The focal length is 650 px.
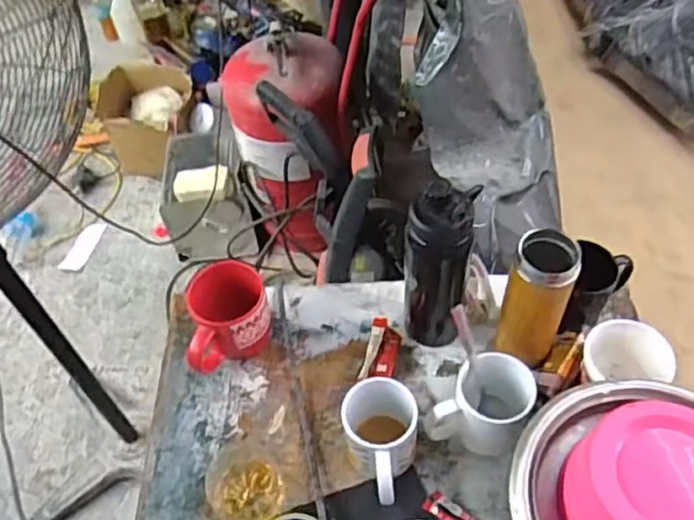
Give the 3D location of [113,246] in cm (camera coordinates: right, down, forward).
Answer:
(-72.3, -4.0, 202.4)

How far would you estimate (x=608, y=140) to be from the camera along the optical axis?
2.210 meters

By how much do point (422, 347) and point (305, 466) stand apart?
21.4cm

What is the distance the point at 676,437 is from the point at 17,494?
4.852 ft

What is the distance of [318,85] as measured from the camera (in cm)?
148.7

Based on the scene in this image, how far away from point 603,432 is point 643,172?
68.17 inches

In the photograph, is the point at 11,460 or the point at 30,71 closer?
the point at 11,460

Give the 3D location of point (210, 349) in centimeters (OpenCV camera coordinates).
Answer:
(-17.1, 11.2, 81.9)

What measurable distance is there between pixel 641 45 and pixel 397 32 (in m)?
1.149

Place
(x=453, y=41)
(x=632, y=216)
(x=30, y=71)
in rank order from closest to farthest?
(x=453, y=41)
(x=632, y=216)
(x=30, y=71)

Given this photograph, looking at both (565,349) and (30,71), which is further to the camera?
(30,71)

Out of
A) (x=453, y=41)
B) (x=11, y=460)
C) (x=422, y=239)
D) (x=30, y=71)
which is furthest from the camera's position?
(x=30, y=71)

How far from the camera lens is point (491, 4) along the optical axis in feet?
3.273

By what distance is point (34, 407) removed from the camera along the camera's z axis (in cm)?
166.3

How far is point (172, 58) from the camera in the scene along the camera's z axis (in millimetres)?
2261

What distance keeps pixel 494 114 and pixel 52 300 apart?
1.418 metres

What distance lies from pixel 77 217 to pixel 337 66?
105.7 cm

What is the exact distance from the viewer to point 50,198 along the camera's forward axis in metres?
2.038

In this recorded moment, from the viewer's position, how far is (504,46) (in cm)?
103.0

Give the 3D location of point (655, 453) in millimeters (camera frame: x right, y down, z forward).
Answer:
(264, 166, 560)

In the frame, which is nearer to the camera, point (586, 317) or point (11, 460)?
point (586, 317)

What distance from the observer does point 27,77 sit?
101.42 inches

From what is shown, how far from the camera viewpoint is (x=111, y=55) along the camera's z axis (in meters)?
2.643
